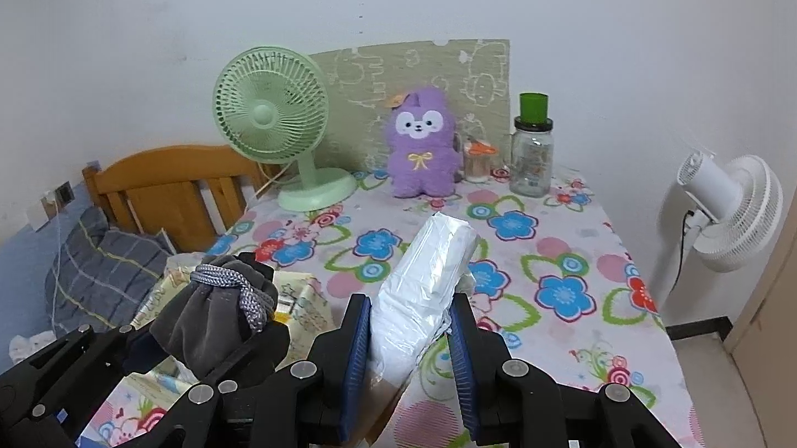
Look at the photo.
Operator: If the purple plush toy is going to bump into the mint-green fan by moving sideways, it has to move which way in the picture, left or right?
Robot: left
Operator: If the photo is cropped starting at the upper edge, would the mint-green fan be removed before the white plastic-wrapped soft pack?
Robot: yes
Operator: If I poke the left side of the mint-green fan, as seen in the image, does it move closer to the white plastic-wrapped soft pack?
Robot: yes
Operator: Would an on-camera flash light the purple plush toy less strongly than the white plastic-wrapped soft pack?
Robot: yes
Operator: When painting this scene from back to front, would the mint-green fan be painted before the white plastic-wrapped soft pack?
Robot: yes
